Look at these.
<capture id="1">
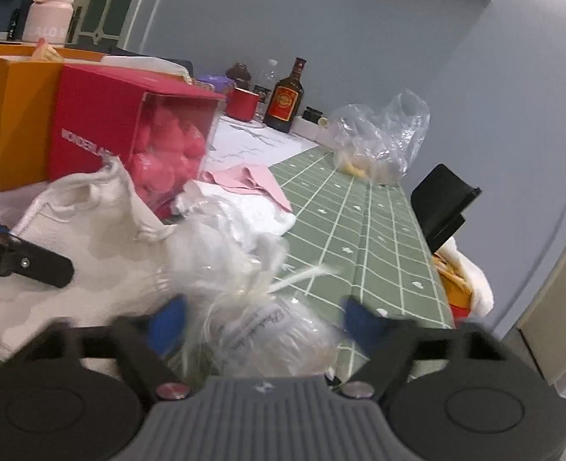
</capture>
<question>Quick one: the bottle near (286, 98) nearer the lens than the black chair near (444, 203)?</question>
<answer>no</answer>
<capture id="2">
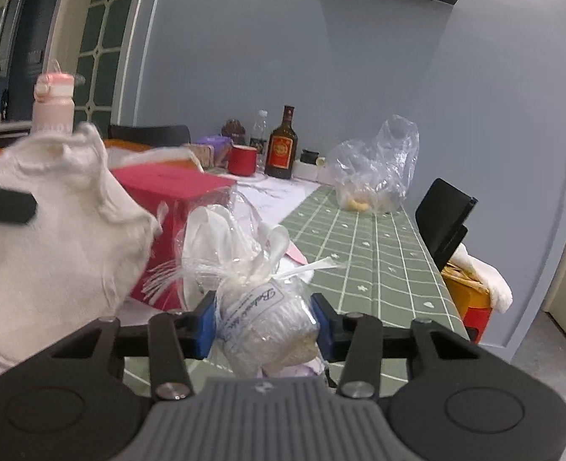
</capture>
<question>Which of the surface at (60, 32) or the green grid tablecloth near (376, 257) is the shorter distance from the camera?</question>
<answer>green grid tablecloth near (376, 257)</answer>
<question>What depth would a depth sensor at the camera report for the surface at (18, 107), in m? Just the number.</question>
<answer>1.508</answer>
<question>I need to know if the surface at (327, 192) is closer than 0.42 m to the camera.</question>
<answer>no</answer>
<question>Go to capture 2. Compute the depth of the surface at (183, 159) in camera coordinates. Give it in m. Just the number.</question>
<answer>0.431</answer>
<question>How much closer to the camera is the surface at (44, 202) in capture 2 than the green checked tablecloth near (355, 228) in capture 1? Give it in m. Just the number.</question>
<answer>0.287</answer>
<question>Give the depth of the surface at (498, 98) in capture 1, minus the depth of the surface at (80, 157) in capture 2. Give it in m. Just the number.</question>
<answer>0.733</answer>
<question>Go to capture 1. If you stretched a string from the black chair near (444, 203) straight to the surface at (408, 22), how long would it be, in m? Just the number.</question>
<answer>0.723</answer>
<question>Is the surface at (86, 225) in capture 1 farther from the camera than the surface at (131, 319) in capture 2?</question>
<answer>no</answer>
